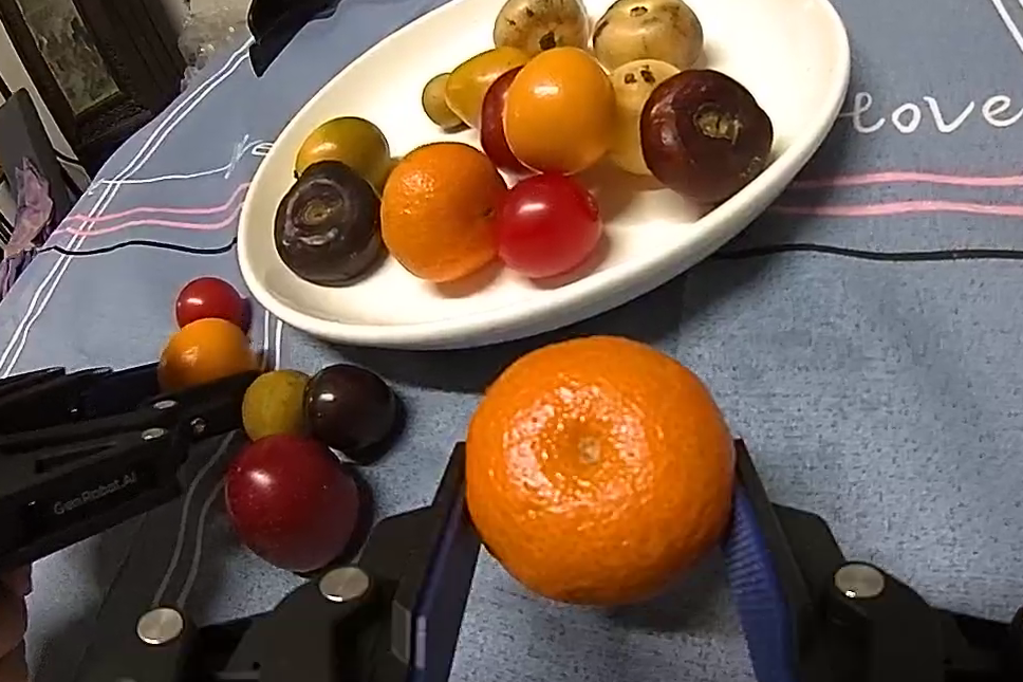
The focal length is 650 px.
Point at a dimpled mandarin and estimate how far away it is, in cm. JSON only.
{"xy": [599, 448], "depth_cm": 9.6}
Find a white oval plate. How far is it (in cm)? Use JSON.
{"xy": [770, 28], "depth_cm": 24.7}
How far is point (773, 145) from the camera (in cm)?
20.4
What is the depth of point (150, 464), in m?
0.134
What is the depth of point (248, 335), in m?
0.242
